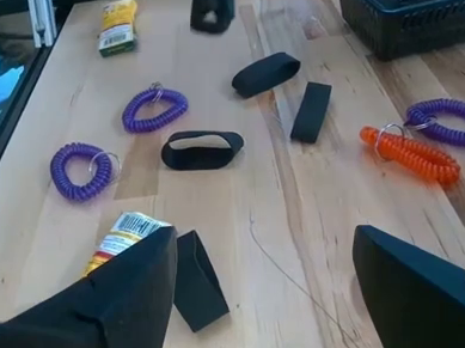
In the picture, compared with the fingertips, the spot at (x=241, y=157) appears higher.
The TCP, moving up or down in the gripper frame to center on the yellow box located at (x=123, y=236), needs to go 0.058 m down.
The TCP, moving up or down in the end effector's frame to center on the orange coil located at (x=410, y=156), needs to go 0.021 m down.
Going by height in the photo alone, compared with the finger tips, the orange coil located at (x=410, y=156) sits higher.
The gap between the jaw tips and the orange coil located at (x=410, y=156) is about 0.173 m.
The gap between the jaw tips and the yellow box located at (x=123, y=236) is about 0.139 m.
